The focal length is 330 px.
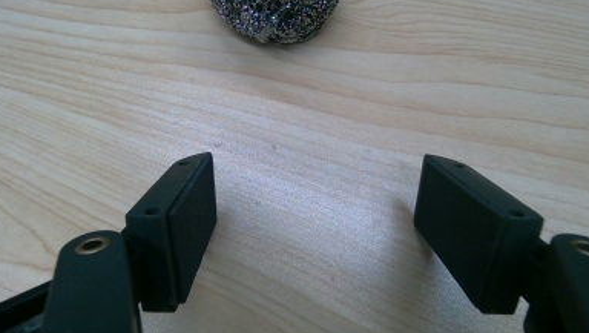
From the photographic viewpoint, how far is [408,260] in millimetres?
101

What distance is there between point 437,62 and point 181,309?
0.437 feet

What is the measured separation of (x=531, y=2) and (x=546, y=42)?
0.027 metres

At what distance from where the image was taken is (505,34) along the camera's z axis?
0.150 meters

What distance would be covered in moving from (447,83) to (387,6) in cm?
5.0

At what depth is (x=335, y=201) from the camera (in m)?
0.109

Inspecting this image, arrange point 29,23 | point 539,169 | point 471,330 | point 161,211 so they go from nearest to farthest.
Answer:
1. point 161,211
2. point 471,330
3. point 539,169
4. point 29,23

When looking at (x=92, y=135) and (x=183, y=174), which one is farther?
(x=92, y=135)

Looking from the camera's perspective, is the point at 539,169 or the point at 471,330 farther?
the point at 539,169

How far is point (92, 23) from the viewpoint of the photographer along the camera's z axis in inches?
5.77

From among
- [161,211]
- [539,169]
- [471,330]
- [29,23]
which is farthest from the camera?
[29,23]

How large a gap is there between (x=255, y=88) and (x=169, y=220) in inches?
3.11

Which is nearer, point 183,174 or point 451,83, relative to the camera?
point 183,174

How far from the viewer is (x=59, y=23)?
0.146 meters

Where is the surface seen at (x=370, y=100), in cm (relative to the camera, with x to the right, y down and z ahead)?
(2.9, -2.6, 12.9)

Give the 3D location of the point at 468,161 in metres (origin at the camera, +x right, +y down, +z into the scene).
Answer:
(0.061, -0.002, 0.118)

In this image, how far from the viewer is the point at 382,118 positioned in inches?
4.93

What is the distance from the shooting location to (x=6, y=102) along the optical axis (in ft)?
0.410

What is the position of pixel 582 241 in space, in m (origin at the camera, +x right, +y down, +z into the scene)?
(0.051, 0.013, 0.060)

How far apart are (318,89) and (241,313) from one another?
84mm

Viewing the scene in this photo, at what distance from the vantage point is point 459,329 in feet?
0.303

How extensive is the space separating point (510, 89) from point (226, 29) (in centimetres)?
12.1

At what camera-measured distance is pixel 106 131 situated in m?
0.120
